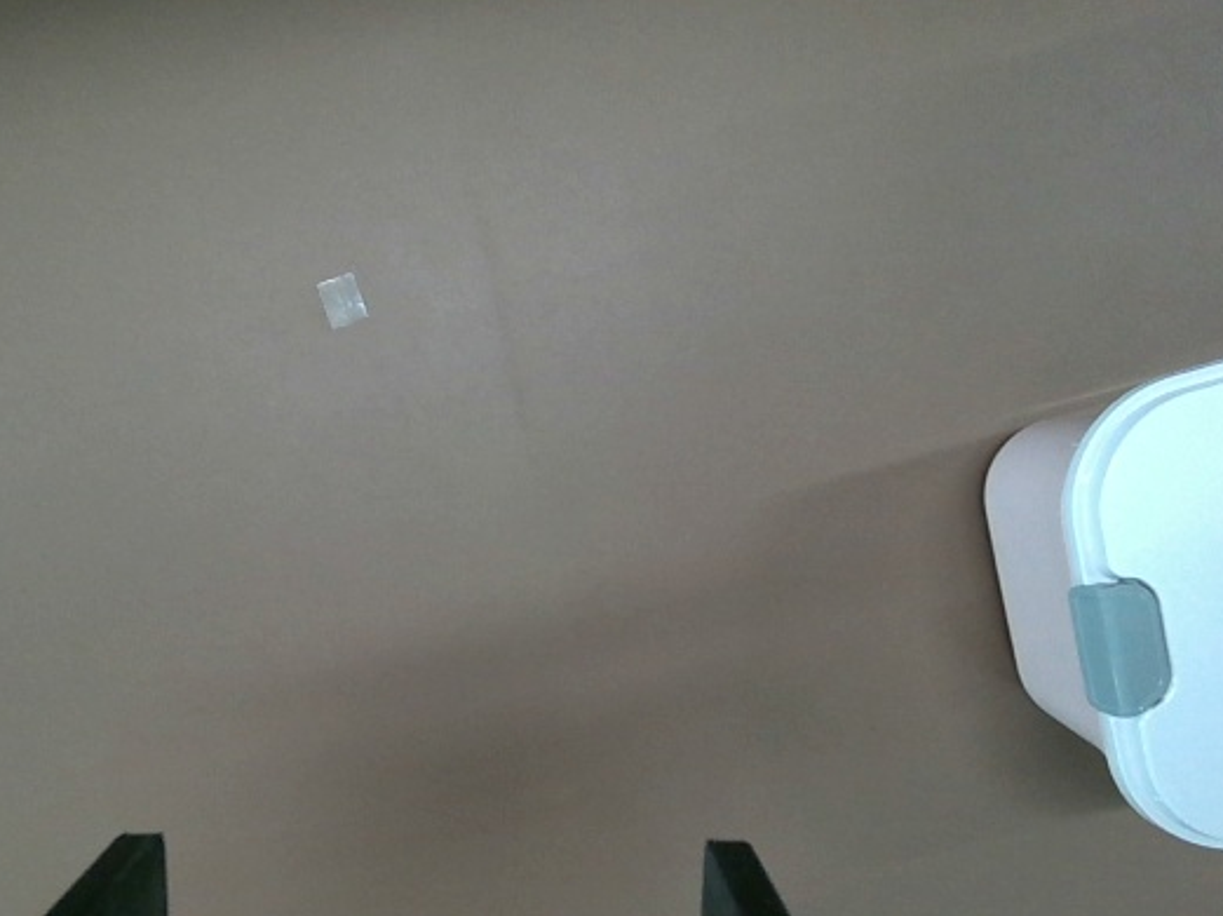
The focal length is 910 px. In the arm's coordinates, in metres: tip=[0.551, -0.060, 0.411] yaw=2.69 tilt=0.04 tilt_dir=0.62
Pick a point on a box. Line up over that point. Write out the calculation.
Box: pixel (1144, 623)
Going straight down, the gripper lands at: (491, 535)
Gap right in the image: about 0.315 m
Gap up in the image: about -0.026 m
Image right, in the arm's axes = (cos(yaw), sin(yaw)) = (cos(2.69), sin(2.69)) = (-0.900, 0.436)
Image up, in the arm's axes = (-sin(yaw), cos(yaw)) = (-0.436, -0.900)
Move = gap right * image right + gap up * image up = 0.315 * (-0.900, 0.436) + (-0.026) * (-0.436, -0.900) = (-0.272, 0.161) m
Goal = tip + move = (0.551, -0.060) + (-0.272, 0.161) = (0.279, 0.101) m
Length of the move = sqrt((-0.272)^2 + 0.161^2) = 0.316 m
Lined up before moving (within 0.02 m)? 0.316 >= 0.02, so no
